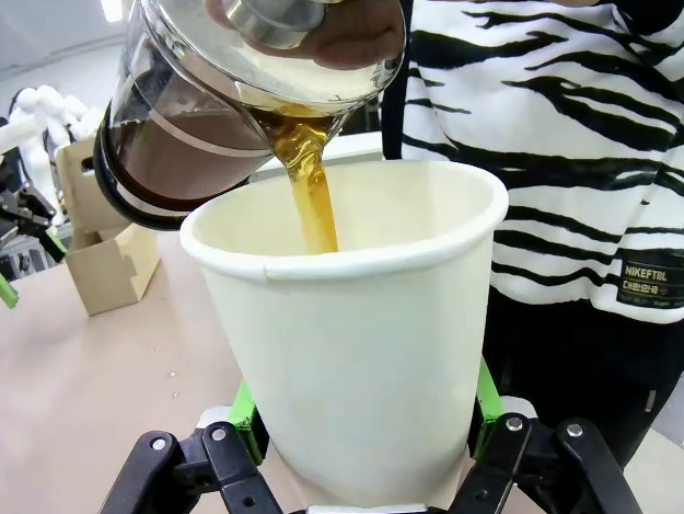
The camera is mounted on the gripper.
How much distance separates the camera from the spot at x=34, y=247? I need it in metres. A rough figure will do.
1.57 m
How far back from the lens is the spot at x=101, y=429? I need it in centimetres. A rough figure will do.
27 cm
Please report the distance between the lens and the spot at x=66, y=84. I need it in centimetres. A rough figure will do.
462 cm
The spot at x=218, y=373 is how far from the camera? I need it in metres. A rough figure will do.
0.33 m
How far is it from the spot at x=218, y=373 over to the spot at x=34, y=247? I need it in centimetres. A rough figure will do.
190 cm
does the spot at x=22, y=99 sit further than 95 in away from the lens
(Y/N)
N
